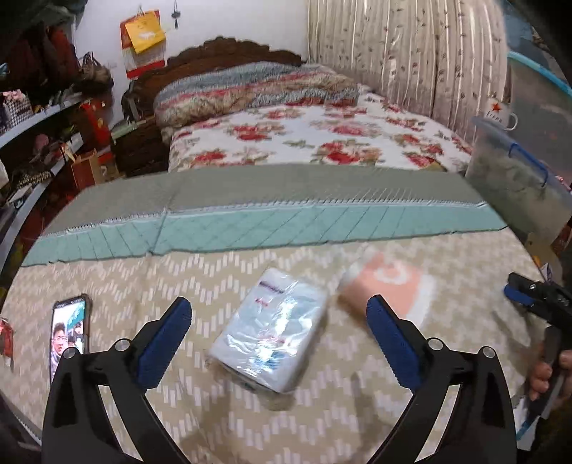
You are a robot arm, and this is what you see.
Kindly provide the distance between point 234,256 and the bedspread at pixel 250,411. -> It's about 165 millimeters.
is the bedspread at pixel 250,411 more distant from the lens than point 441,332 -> no
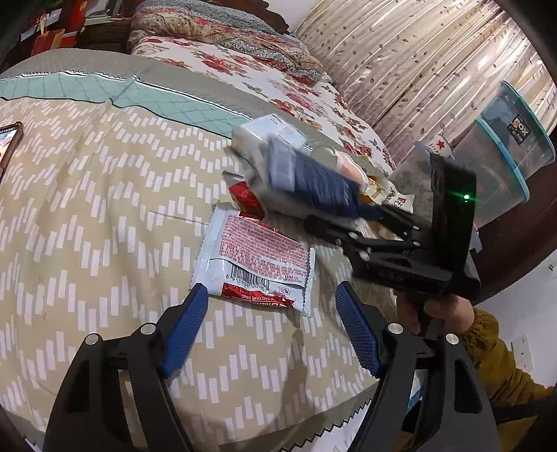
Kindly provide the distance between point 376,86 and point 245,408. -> It's about 1788 millimeters.
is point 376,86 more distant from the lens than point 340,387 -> yes
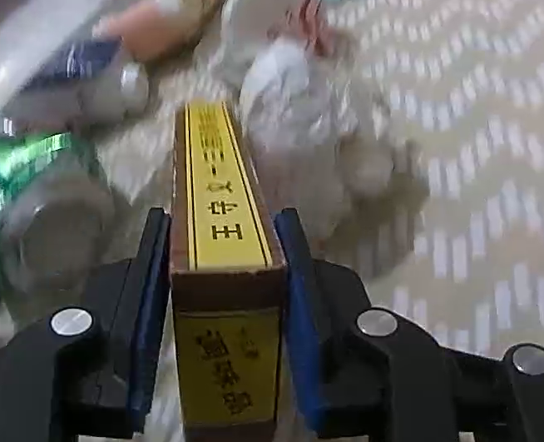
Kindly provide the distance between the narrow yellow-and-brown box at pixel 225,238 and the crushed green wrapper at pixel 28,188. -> It's about 149 millimeters.
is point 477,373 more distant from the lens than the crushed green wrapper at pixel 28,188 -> no
